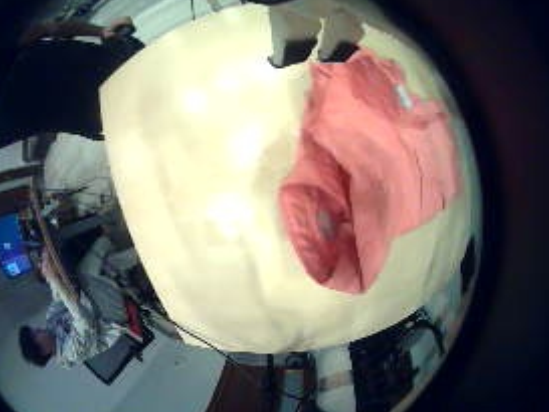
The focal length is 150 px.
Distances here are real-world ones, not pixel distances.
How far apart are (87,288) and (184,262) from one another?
2.938 feet

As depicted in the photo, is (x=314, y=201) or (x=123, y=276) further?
(x=123, y=276)

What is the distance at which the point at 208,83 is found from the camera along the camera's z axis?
17.6cm

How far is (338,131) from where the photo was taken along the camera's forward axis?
17.3 centimetres

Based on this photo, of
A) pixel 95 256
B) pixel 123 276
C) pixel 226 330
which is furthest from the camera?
pixel 123 276

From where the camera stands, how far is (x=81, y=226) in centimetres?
36.8

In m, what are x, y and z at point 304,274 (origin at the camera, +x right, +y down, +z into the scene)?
(0.055, 0.109, 0.244)

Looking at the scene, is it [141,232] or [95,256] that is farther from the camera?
[95,256]

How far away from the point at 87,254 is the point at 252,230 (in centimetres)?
107.3

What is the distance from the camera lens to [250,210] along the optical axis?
0.217m

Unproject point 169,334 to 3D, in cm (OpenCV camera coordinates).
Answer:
(-117.0, 170.2, 118.3)

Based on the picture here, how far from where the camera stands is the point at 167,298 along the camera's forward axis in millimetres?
247

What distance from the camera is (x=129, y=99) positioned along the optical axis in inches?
6.26

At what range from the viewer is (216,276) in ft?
0.778

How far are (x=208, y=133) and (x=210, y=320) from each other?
0.378 m

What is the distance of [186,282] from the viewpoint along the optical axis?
0.782 ft

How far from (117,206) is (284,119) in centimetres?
154.6

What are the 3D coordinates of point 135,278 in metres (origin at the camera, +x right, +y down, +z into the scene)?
(-1.353, 0.763, 0.972)

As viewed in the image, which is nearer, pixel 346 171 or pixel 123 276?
pixel 346 171

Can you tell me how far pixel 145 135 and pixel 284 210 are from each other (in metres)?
0.257

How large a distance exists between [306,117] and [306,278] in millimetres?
236

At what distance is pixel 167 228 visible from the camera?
0.214 m

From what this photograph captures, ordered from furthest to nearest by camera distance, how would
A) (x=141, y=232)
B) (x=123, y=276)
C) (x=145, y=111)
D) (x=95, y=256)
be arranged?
(x=123, y=276) → (x=95, y=256) → (x=141, y=232) → (x=145, y=111)
